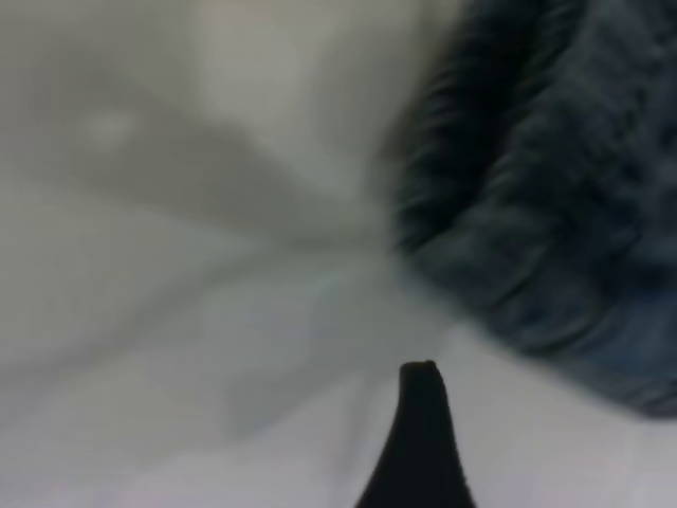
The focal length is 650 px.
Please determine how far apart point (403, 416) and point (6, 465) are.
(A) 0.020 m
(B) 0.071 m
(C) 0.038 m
B
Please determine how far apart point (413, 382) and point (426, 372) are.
0.007 m
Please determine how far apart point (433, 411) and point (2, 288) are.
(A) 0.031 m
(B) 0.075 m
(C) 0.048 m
B
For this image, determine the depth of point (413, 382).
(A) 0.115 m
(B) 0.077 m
A
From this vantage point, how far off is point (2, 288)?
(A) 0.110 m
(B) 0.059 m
A
